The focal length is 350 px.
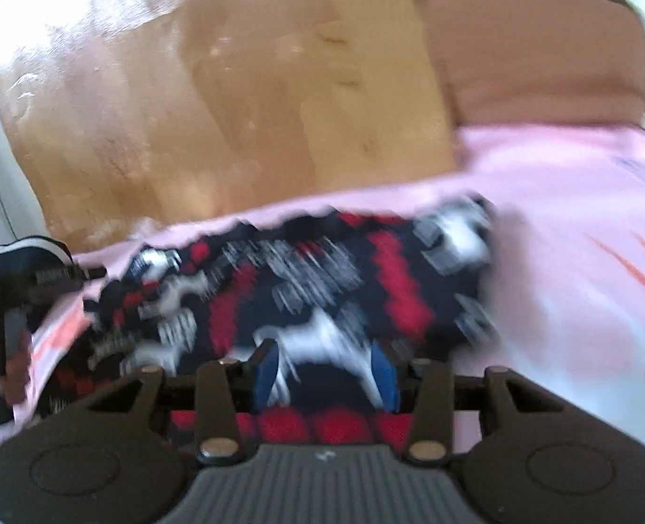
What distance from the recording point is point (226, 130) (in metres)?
0.425

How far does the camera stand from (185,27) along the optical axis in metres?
0.354

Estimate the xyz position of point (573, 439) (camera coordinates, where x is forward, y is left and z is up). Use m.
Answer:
(0.050, -0.049, -0.034)

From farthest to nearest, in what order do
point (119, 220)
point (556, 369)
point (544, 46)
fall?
point (119, 220) > point (544, 46) > point (556, 369)

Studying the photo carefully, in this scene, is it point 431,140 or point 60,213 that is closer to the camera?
point 431,140

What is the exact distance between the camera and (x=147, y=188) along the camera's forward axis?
491 millimetres

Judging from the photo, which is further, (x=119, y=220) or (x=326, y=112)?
(x=119, y=220)

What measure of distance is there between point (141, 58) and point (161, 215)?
246mm

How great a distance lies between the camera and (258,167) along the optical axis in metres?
0.445

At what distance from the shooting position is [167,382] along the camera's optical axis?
86 millimetres

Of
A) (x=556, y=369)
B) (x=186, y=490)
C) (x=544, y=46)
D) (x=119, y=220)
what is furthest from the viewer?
(x=119, y=220)

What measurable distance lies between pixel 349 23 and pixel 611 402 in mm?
412

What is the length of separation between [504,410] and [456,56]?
0.430 metres

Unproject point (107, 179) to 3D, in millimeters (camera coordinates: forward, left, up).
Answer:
(494, 356, 140)

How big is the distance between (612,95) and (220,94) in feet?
1.708

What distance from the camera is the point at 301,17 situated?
0.335m

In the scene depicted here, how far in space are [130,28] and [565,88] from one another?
589mm

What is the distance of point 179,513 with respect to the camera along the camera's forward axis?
1.53 inches

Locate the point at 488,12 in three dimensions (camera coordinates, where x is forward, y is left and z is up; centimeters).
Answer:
(31.5, -19.8, 31.2)

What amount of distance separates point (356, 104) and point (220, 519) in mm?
408

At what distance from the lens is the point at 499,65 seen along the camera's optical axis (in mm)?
347

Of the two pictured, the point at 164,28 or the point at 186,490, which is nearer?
the point at 186,490

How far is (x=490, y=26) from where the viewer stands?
32.5cm
